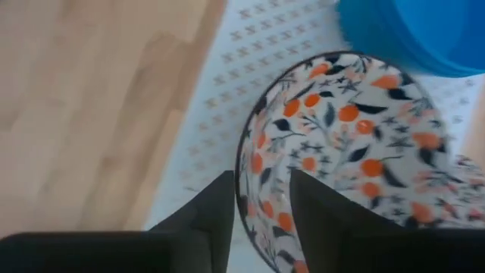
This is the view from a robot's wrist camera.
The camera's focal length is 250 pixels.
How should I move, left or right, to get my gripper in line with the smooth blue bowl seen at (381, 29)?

right

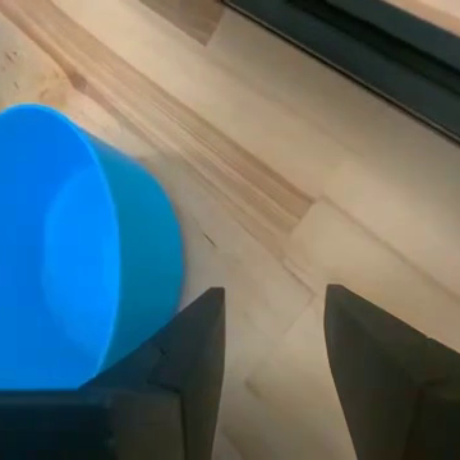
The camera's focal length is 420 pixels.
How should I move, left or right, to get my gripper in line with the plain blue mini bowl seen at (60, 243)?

left

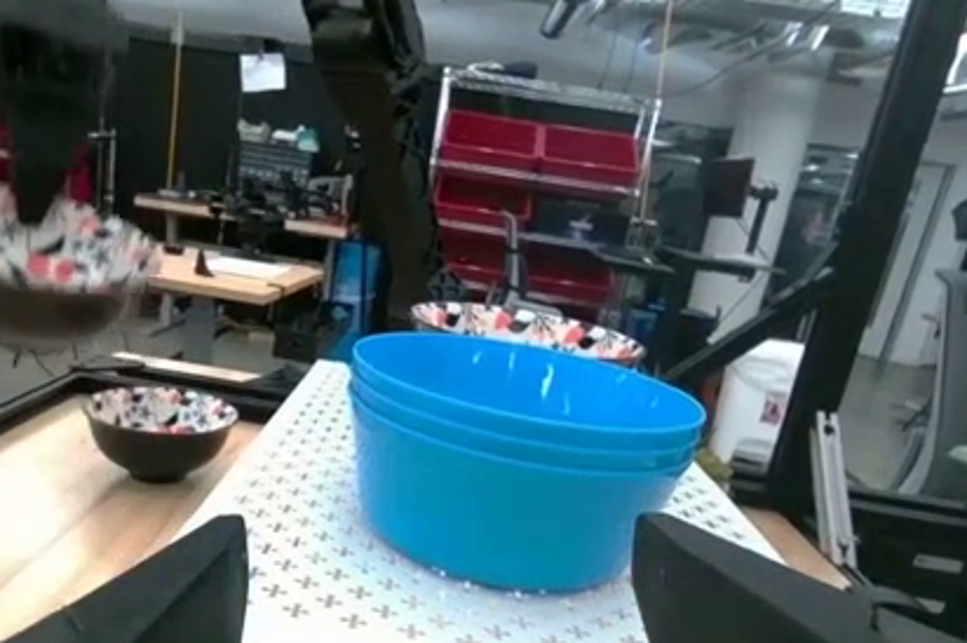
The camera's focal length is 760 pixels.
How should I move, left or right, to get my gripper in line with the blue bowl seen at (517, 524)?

right

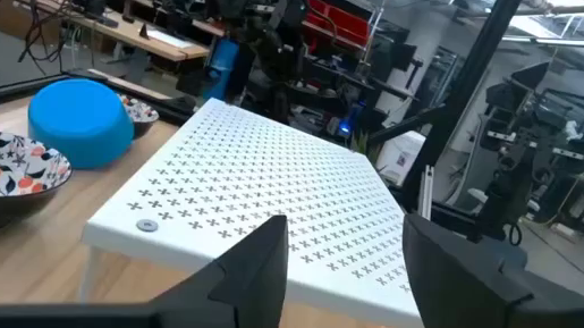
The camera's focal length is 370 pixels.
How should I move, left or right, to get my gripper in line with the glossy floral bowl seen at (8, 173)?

left

